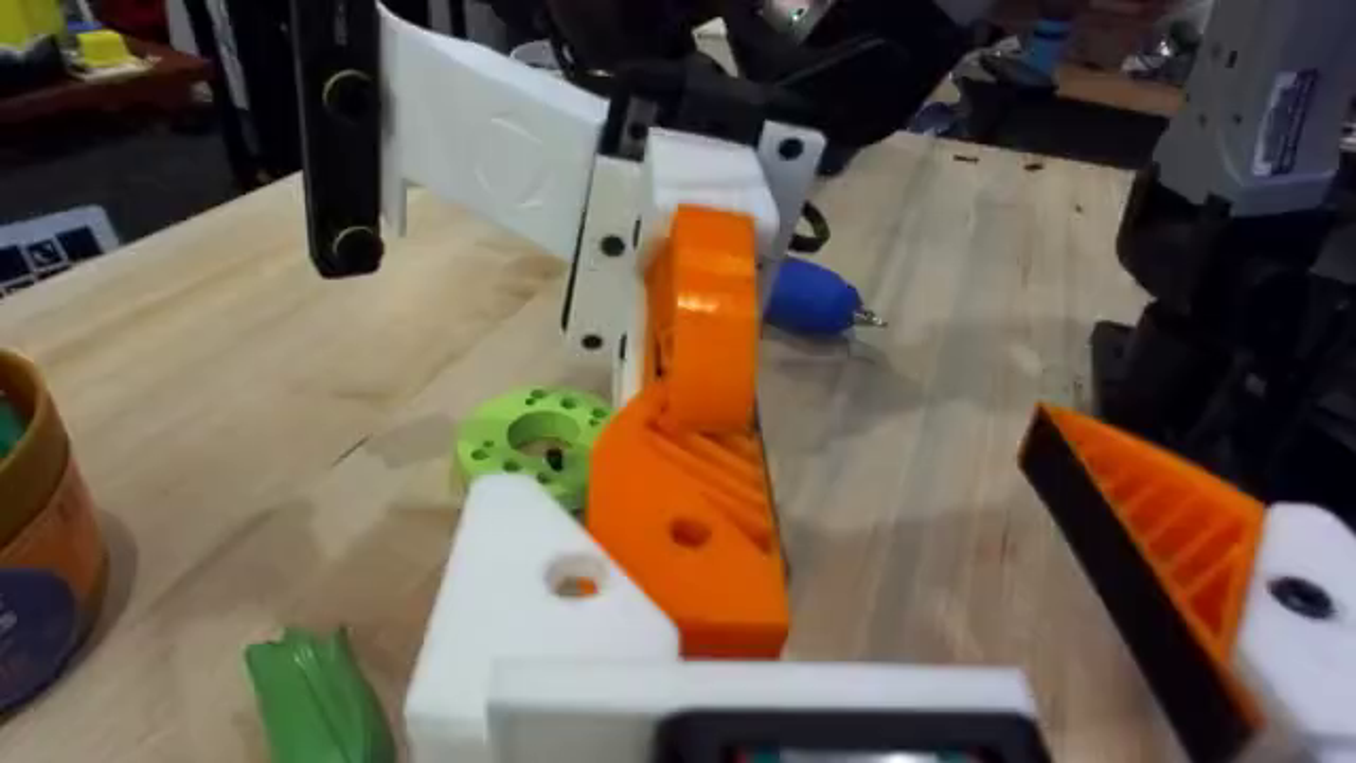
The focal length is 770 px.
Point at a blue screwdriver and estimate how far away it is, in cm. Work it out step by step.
Position in the image: (816, 308)
Edge pixels: (818, 333), (839, 275)
Apparent span = √((839 - 818)² + (333 - 275)²) = 62 px
Real span ≈ 4.1 cm
Depth = focal length × real span / apparent span = 770 × 4.1 / 62 = 50.9 cm
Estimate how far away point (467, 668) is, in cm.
11.7
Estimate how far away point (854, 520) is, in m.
0.40
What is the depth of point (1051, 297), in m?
0.60
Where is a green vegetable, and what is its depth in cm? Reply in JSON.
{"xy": [327, 728], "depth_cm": 26.1}
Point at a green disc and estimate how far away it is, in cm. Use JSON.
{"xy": [530, 433], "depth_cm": 42.5}
